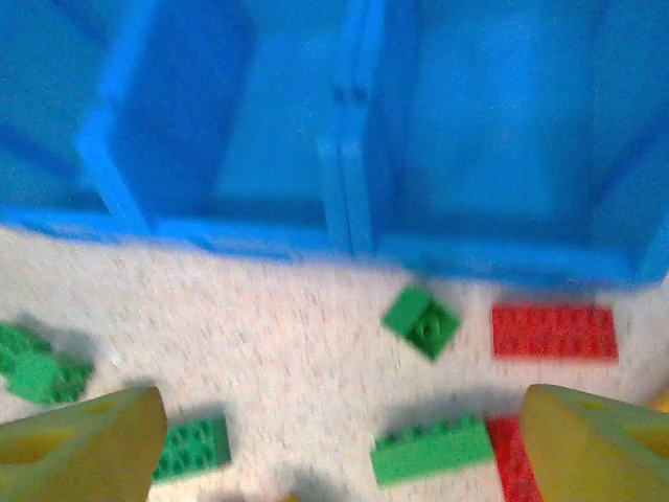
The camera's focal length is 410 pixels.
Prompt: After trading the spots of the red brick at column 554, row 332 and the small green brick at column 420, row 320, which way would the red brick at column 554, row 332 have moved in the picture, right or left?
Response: Left

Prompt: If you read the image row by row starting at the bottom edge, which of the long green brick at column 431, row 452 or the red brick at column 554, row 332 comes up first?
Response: The long green brick

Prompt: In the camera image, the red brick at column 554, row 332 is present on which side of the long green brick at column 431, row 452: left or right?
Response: Right

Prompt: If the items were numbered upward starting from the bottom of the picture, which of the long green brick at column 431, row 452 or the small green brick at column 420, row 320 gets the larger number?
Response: The small green brick

